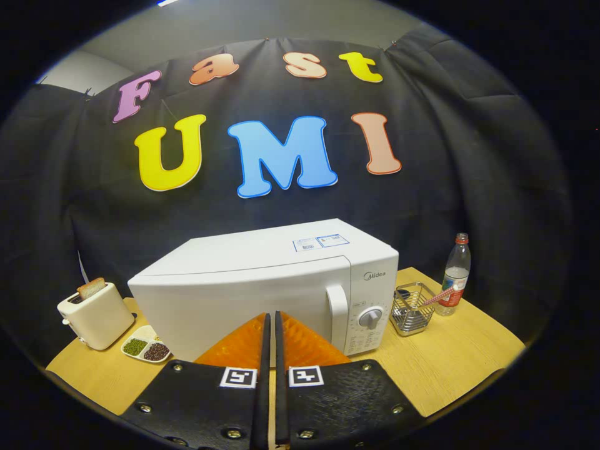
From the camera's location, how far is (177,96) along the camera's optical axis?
1.840 ft

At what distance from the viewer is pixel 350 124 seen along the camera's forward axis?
667mm

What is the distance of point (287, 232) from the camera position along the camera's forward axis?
1.377 feet

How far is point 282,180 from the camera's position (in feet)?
2.152

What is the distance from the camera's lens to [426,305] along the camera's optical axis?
0.990ft

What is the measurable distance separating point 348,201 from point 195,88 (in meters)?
0.806

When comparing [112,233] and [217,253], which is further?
[112,233]

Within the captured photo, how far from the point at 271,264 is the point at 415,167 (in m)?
0.755

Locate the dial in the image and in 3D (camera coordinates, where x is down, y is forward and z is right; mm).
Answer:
(369, 317), at (150, 255, 105)

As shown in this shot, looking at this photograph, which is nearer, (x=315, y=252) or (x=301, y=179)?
(x=315, y=252)

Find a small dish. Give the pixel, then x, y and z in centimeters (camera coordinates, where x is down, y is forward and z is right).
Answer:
[147, 348], at (34.0, 29.3, -35.3)

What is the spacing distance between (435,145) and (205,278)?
0.988 metres

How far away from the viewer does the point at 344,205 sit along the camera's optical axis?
693mm

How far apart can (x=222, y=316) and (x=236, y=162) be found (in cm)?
56.0

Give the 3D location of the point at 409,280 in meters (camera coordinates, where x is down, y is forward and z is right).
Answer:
(0.190, 0.545, 0.341)

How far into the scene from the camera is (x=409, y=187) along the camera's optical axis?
711mm

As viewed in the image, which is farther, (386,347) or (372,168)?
(372,168)

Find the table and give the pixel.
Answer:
(457, 363)

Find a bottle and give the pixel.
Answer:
(455, 273)

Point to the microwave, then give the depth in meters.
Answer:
(270, 281), 0.230 meters

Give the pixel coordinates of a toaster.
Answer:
[95,314]

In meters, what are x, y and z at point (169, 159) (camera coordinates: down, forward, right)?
(-0.280, 0.588, -0.455)

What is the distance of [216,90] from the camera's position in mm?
586
